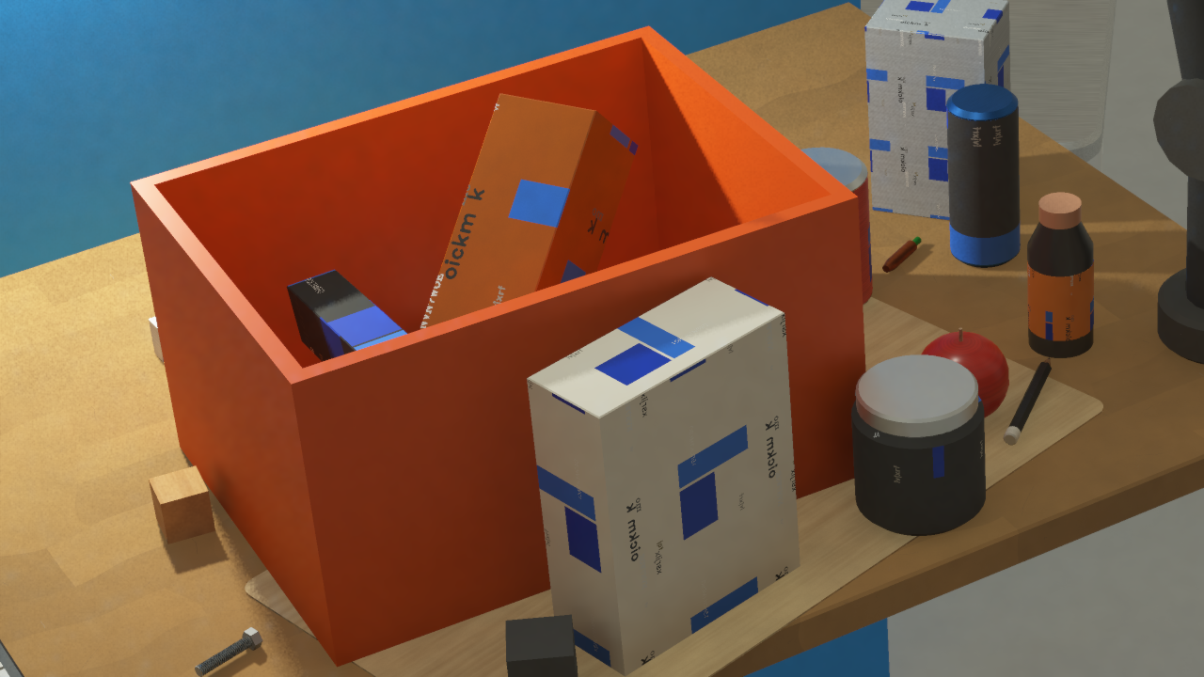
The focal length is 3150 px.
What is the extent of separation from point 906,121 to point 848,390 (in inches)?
14.16

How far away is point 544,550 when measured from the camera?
207.7 centimetres

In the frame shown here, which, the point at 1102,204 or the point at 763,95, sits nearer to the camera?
the point at 1102,204

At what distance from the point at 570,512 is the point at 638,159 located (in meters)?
0.429

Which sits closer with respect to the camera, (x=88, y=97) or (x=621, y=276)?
(x=621, y=276)

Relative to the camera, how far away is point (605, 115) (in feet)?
7.532

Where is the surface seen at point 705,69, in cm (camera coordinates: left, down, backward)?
(-8.9, -23.1, -270.5)

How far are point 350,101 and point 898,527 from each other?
0.707 meters

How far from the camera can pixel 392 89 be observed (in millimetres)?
2602

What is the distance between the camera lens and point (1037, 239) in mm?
2246

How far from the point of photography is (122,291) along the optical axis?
2.472 meters

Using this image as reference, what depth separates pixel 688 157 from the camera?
2269 mm

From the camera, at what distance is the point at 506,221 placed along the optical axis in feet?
6.887

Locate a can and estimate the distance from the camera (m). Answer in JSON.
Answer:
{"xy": [983, 175], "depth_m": 2.346}

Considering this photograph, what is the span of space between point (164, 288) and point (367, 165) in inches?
6.76

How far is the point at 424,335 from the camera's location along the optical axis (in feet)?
6.433

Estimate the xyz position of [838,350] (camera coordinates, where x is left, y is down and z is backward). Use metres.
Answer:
(-0.158, 0.008, -2.113)

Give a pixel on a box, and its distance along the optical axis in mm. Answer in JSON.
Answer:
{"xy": [667, 472], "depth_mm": 1965}

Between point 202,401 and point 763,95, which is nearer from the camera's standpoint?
point 202,401
